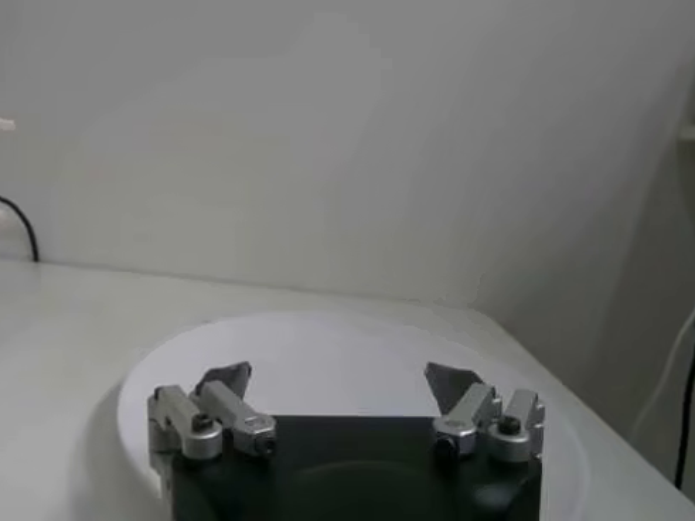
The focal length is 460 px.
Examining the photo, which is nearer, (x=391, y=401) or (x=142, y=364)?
(x=142, y=364)

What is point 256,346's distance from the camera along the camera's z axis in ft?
1.391

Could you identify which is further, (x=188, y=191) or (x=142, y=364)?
(x=188, y=191)

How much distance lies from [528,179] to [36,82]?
675 millimetres

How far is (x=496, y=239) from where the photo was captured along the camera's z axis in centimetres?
68.8

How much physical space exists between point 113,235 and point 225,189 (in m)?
0.171

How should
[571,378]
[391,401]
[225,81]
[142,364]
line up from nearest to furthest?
[142,364], [391,401], [225,81], [571,378]

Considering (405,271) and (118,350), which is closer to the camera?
(118,350)

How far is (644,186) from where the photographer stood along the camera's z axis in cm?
69.2

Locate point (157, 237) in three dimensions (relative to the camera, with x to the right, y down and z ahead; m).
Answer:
(-0.266, -0.033, 0.632)

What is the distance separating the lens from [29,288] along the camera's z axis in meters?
0.523

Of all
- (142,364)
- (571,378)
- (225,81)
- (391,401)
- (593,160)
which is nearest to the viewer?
(142,364)

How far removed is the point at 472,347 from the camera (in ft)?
1.810

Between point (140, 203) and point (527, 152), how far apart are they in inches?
21.21

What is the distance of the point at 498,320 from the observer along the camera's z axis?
72.3 centimetres

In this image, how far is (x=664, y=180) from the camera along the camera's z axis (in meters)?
0.693

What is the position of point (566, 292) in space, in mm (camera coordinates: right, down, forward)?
(331, 48, 723)

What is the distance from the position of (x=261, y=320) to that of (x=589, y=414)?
312 millimetres

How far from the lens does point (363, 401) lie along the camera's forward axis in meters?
0.391

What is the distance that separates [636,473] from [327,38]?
55.5 cm

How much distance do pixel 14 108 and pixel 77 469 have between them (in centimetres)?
52.9

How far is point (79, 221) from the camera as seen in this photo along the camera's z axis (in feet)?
2.020

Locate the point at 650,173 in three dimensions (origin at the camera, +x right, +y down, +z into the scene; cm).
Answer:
(43.2, -12.4, 68.8)
